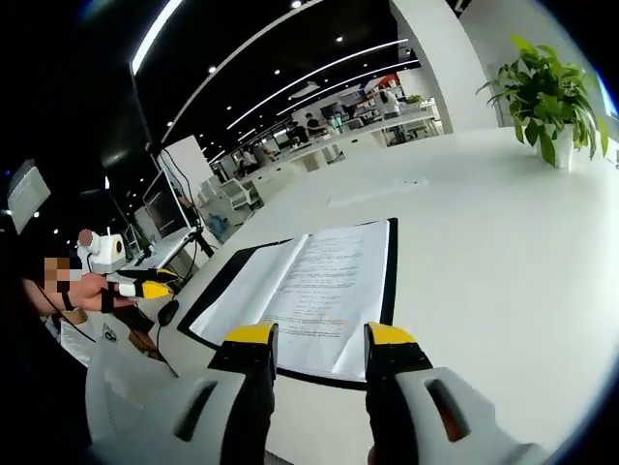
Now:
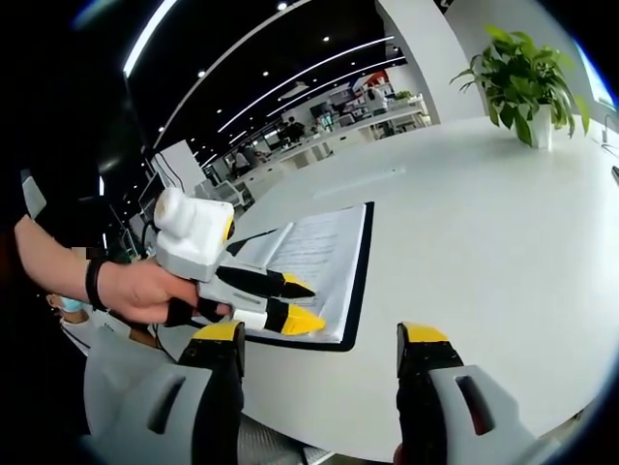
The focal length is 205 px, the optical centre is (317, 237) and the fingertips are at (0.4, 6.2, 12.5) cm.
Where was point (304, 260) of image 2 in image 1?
[324, 282]
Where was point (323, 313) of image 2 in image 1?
[349, 346]
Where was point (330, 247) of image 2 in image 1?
[352, 269]
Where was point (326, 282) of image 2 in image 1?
[351, 310]
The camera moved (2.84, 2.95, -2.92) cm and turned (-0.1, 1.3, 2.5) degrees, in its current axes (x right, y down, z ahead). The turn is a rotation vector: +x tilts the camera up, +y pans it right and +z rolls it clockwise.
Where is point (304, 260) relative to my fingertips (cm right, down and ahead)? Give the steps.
In image 1: (324, 282)
Lens distortion: small
With the camera's turn undone = (324, 282) rotated by (0.1, -1.3, -2.5) degrees = (321, 281)
Disparity in y = 281 − 260 = 21 px
Pixels from centre = 281 − 237 = 44 px
Depth = (focal length × move down − pixels from centre × move ahead) ÷ disparity = (205 × 2.95 − 44 × (-2.92)) ÷ 21 = (604.75 − (-128.48)) ÷ 21 = 733.23 ÷ 21 = 34.9 cm
Right of the camera = (x − centre x) × depth ÷ focal length = (304 − 317) × 34.9 ÷ 205 = -2.2 cm
Down from the camera = (y − centre y) × depth ÷ focal length = (260 − 237) × 34.9 ÷ 205 = 3.9 cm
Offset = (right, down, depth) − fingertips = (-2.2, 3.9, 34.9) − (0.4, 6.2, 12.5) = (-2.6, -2.3, 22.4) cm
Between the fingers? no
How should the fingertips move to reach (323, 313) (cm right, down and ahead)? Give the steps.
In image 1: (349, 346)
Lens distortion: too large to triangulate
Depth by eye ≈ 23.0 cm
Right of the camera ≈ 0.7 cm
Down from the camera ≈ 8.9 cm
Offset = (right, down, depth) − fingertips = (0.7, 8.9, 23.0) − (0.4, 6.2, 12.5) = (0.3, 2.7, 10.5) cm
Between the fingers? no
